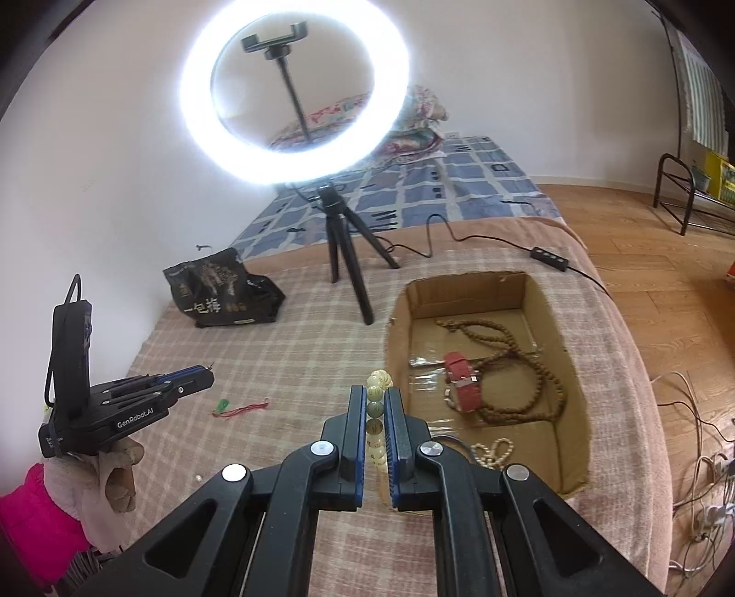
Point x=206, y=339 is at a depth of 49.1 cm.
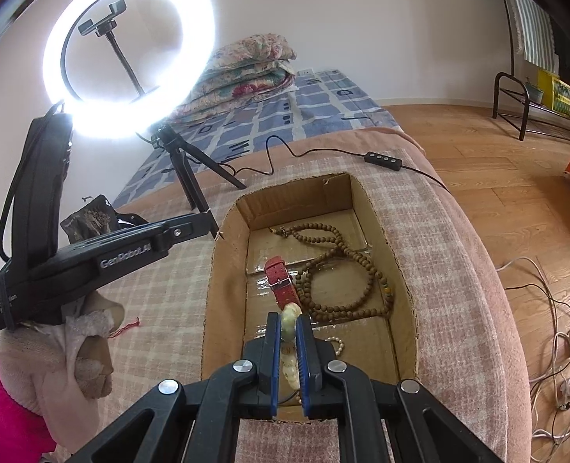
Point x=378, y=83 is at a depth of 128.7 cm.
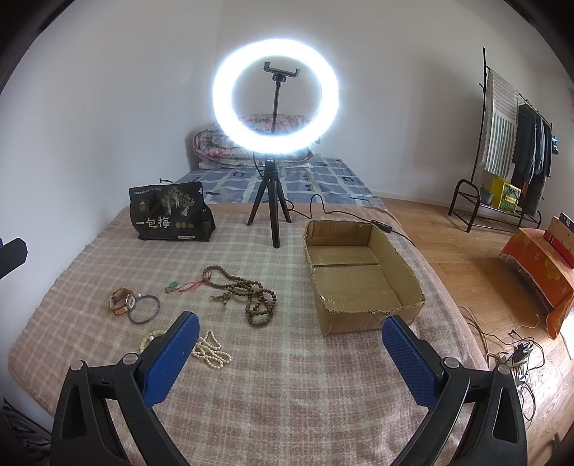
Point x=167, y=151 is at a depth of 92.2 cm.
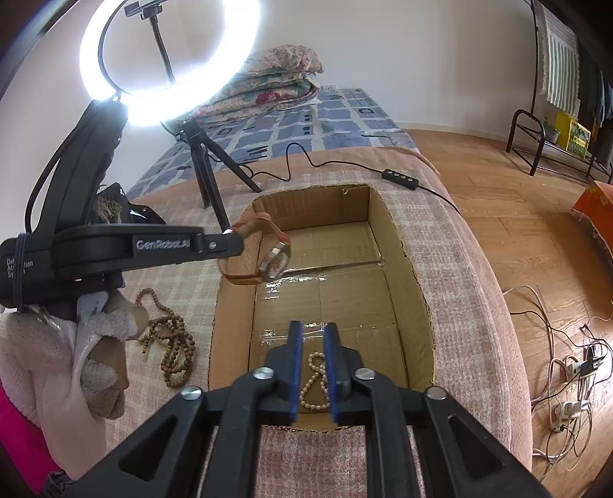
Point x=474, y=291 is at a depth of 22.8 cm.
